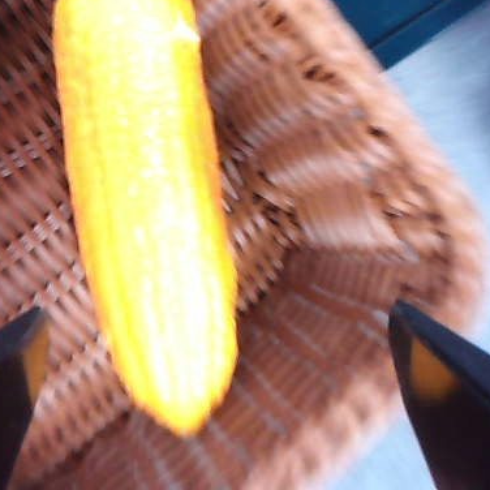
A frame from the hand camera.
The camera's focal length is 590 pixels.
wrist image vertical delta from the tool axis to the corn: 0.010 m up
the corn z distance from camera: 0.163 m
the corn side-to-side offset from the gripper axis: 0.023 m left
